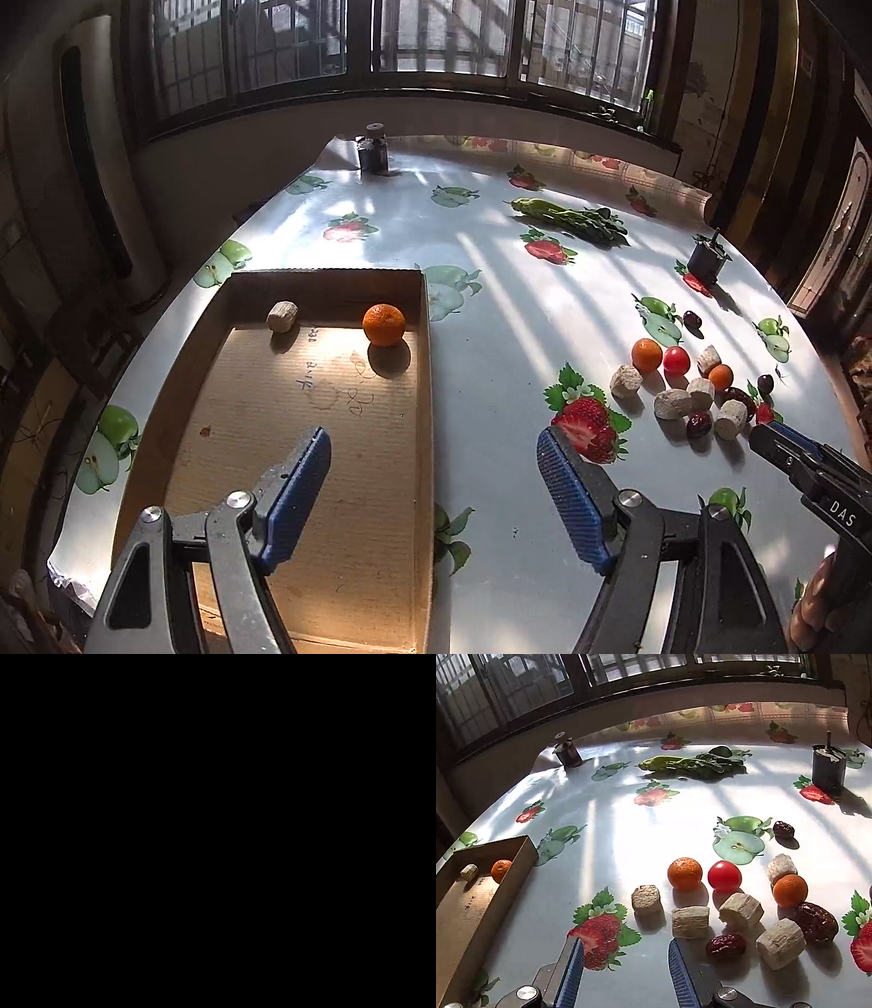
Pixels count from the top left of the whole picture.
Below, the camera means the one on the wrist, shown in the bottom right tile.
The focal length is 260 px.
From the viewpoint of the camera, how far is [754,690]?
104.3 centimetres

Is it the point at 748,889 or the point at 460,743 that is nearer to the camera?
the point at 748,889

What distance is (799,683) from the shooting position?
959 mm

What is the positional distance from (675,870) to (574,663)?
58.52 inches

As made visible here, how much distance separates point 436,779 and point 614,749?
169.0 centimetres

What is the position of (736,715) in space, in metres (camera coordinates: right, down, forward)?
(0.207, -0.291, 0.585)

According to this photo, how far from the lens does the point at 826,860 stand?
0.239 metres

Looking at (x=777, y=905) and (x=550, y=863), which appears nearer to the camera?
(x=777, y=905)

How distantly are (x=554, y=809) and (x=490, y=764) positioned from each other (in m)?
1.485

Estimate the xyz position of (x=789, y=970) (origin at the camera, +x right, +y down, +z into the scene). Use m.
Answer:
(0.109, 0.101, 0.161)

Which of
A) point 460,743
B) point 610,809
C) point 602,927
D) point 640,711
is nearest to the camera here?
point 602,927

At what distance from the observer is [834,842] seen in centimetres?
25.6

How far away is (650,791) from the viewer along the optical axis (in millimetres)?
436

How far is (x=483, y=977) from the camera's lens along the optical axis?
0.200m

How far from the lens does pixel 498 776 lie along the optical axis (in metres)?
1.579

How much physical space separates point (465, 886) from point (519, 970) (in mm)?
231

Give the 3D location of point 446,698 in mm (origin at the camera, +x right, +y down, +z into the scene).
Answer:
(-1546, -1158, 1368)

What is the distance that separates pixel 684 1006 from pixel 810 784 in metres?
0.405

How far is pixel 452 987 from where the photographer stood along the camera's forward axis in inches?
6.27

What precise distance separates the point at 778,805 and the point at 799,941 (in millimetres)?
226

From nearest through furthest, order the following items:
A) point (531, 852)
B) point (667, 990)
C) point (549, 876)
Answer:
point (667, 990)
point (549, 876)
point (531, 852)

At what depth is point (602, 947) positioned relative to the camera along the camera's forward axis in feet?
0.702

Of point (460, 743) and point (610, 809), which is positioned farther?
point (460, 743)
